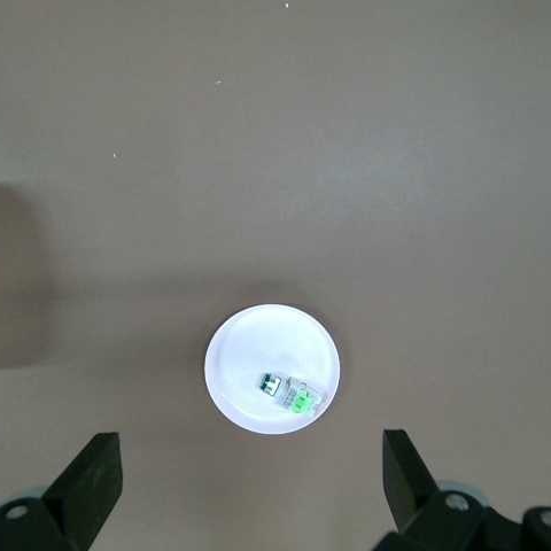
The distance separating the pink plate located at column 246, row 343 from the fingertips is 444 mm.
